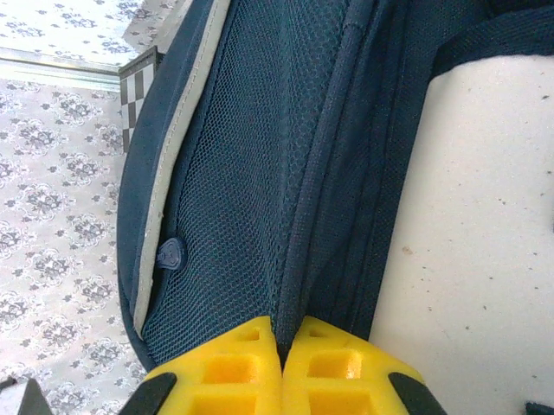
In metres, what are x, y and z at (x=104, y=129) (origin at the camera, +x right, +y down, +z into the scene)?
(-0.339, -0.153, 0.654)

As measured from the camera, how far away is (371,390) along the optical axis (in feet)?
0.191

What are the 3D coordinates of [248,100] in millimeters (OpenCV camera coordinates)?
(-10, -35, 111)

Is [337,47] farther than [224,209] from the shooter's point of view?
No

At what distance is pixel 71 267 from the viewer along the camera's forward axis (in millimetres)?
593

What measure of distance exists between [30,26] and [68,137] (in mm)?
182

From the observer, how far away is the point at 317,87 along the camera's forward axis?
82 millimetres

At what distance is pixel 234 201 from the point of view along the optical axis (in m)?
0.112

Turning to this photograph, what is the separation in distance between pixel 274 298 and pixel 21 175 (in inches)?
25.85

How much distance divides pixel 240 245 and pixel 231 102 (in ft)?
0.161

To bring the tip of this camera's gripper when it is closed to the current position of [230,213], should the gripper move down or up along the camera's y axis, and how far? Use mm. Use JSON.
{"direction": "up", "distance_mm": 33}

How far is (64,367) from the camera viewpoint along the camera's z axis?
1.861 feet

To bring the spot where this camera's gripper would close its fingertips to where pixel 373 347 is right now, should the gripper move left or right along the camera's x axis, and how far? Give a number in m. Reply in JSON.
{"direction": "right", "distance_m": 0.019}

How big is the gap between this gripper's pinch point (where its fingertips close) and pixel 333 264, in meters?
0.025

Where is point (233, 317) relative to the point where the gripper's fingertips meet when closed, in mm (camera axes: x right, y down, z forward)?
(-15, -1, 13)

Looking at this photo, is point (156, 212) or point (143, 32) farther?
point (143, 32)

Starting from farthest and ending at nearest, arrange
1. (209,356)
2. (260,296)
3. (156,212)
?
(156,212)
(260,296)
(209,356)

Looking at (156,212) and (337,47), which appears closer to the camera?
(337,47)

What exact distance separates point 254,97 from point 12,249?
2.040 feet

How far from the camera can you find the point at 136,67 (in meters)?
0.497

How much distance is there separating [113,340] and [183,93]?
2.065ft

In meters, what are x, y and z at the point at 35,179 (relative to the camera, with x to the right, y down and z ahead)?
(-0.419, -0.049, 0.578)

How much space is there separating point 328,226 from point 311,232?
1.0 centimetres

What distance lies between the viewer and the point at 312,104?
82 millimetres

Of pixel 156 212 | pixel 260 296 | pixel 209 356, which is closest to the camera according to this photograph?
pixel 209 356

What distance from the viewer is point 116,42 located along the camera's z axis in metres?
0.582

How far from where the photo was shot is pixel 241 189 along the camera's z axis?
0.110 meters
